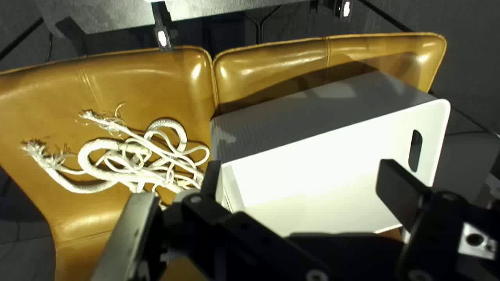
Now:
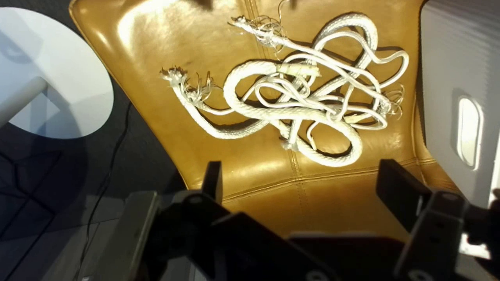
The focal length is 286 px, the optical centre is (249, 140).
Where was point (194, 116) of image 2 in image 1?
[52, 175]
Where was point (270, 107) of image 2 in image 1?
[117, 171]
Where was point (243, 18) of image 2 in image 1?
[89, 112]
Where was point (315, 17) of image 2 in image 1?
[143, 117]
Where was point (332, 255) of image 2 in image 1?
on the gripper
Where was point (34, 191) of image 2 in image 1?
out of view
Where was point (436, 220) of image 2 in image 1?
on the gripper
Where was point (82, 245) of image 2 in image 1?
out of view
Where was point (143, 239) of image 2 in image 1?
on the gripper
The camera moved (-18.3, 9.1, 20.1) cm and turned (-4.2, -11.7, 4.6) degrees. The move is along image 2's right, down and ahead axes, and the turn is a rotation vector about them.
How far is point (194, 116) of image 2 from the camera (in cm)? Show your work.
In image 1: (52, 175)
Lens distortion: small
Without the rotation = (52, 175) rotated by (4.2, 11.7, -4.6) degrees = (132, 163)
Parallax in x = 132 - 194 = -62 px
Pixels from centre = 132 - 249 = -117 px
Depth = (focal length × move right - pixels from centre × move ahead) / parallax = (286 × (-18.3) - (-117) × 20.1) / (-62) = (-5233.8 - (-2351.7)) / (-62) = -2882.1 / (-62) = 46.5 cm
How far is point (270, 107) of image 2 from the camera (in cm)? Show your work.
In image 1: (117, 171)
Lens distortion: small
Without the rotation = (117, 171) rotated by (4.2, 11.7, -4.6) degrees = (185, 156)
Parallax in x = 185 - 270 = -85 px
Pixels from centre = 185 - 249 = -64 px
Depth = (focal length × move right - pixels from centre × move ahead) / parallax = (286 × (-18.3) - (-64) × 20.1) / (-85) = (-5233.8 - (-1286.4)) / (-85) = -3947.4 / (-85) = 46.4 cm
